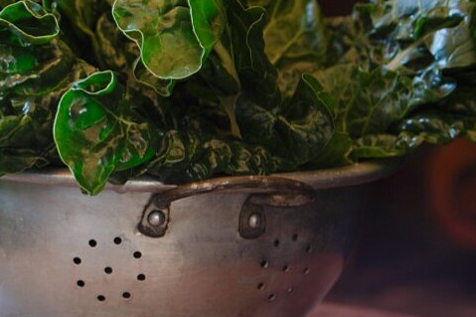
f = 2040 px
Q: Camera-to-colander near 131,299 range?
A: Around 100.8 centimeters.
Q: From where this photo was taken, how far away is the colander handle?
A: Looks like 98.5 centimeters.
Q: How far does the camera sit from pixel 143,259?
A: I'd estimate 99.9 centimeters.
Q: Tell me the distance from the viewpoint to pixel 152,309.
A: Close to 101.2 centimeters.
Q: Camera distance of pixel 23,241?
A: It's 101.0 centimeters away.
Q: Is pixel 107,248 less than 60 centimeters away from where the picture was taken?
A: nope
